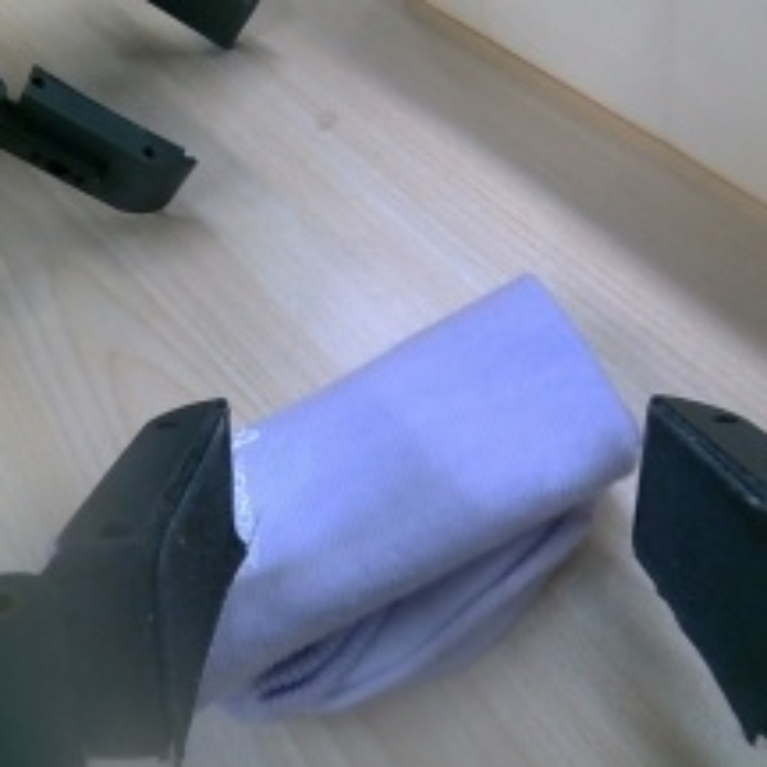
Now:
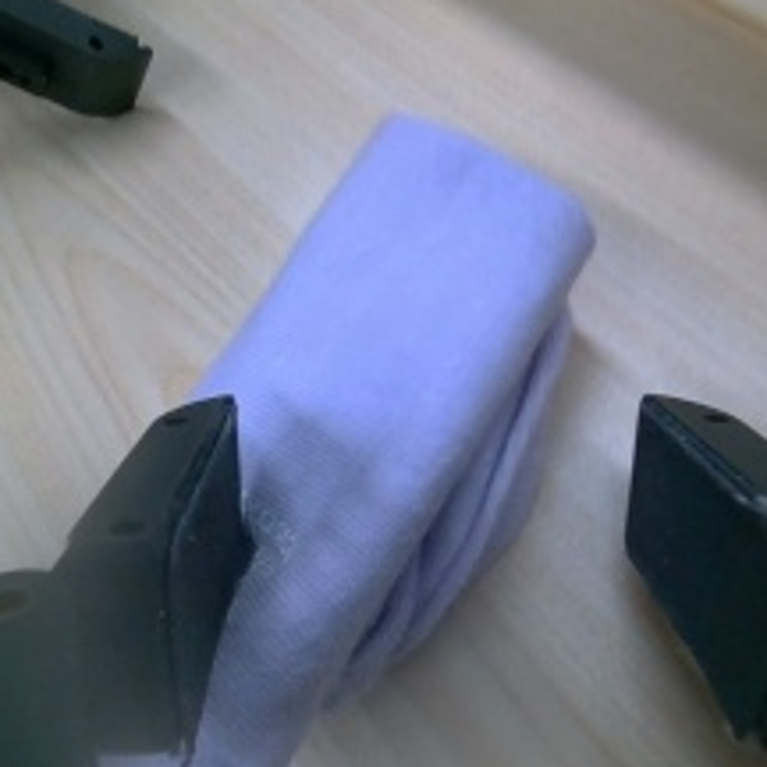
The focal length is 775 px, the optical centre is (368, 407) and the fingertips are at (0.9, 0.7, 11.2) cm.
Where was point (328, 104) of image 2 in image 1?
[357, 233]
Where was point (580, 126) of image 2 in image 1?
[583, 268]
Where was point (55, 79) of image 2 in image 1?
[106, 181]
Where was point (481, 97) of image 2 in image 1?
[494, 236]
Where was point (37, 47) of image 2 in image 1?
[95, 153]
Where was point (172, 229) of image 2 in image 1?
[208, 339]
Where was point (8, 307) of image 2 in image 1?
[54, 404]
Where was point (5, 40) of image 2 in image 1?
[67, 145]
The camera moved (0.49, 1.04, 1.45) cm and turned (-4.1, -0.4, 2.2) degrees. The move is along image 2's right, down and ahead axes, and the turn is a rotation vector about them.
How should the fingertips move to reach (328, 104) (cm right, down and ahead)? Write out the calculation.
In image 1: (357, 233)
Lens distortion: small
Without the rotation = (357, 233) rotated by (4.1, 0.4, -2.2) degrees = (354, 174)
Disparity in y = 174 - 104 = 70 px
Pixels from centre = 174 - 407 = -233 px
Depth = (focal length × move down - pixels from centre × move ahead) / disparity = (775 × 1.04 - (-233) × 1.45) / 70 = (806 - (-337.85)) / 70 = 1143.85 / 70 = 16.3 cm
Right of the camera = (x - centre x) × depth / focal length = (328 - 368) × 16.3 / 775 = -0.8 cm
Down from the camera = (y - centre y) × depth / focal length = (104 - 407) × 16.3 / 775 = -6.4 cm
Offset = (right, down, depth) - fingertips = (-0.8, -6.4, 16.3) - (0.9, 0.7, 11.2) = (-1.7, -7.1, 5.1) cm
Between the fingers? no
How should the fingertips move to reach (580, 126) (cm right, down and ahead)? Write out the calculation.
In image 1: (583, 268)
Lens distortion: small
Without the rotation = (583, 268) rotated by (4.1, 0.4, -2.2) degrees = (586, 201)
Disparity in y = 201 - 126 = 75 px
Pixels from centre = 201 - 407 = -206 px
Depth = (focal length × move down - pixels from centre × move ahead) / disparity = (775 × 1.04 - (-206) × 1.45) / 75 = (806 - (-298.7)) / 75 = 1104.7 / 75 = 14.7 cm
Right of the camera = (x - centre x) × depth / focal length = (580 - 368) × 14.7 / 775 = 4.0 cm
Down from the camera = (y - centre y) × depth / focal length = (126 - 407) × 14.7 / 775 = -5.3 cm
Offset = (right, down, depth) - fingertips = (4.0, -5.3, 14.7) - (0.9, 0.7, 11.2) = (3.1, -6.0, 3.5) cm
Between the fingers? no
